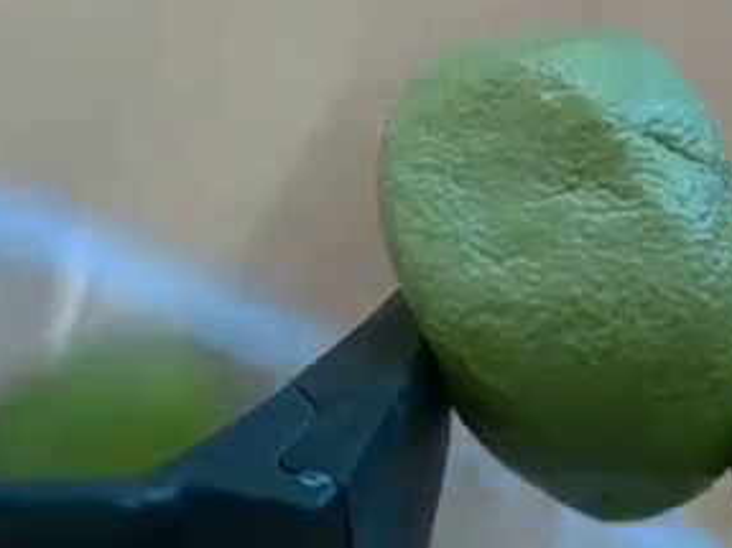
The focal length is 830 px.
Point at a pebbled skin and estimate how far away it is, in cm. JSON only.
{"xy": [572, 230], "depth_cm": 8.4}
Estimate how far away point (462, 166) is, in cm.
8.9
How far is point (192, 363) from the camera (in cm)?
20.7
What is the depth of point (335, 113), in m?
0.213
